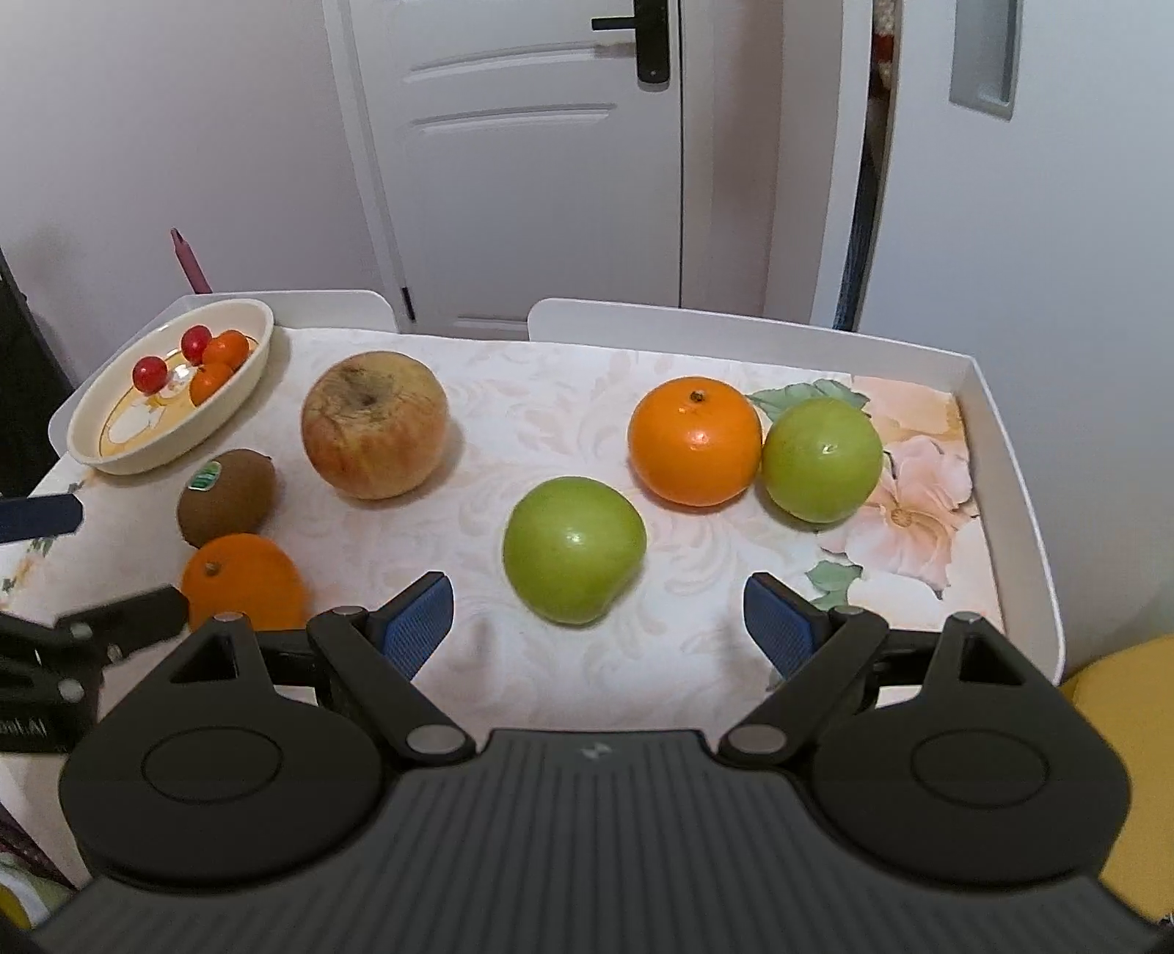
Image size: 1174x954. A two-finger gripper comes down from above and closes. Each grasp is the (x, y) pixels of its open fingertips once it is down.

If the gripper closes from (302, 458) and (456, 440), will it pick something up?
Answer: Yes

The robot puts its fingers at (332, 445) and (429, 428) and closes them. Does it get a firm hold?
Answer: No

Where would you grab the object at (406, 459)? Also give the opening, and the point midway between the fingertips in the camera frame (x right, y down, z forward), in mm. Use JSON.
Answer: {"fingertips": [[303, 453], [462, 420]], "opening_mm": 82, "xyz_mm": [-101, -8, 245]}

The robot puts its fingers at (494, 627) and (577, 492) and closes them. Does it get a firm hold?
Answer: Yes

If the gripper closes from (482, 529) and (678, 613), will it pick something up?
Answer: Yes

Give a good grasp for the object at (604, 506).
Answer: [[478, 580], [669, 552]]

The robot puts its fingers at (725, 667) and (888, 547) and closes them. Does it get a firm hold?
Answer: No

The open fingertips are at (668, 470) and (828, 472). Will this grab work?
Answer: No

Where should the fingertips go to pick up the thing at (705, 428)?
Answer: [[733, 535], [764, 420]]

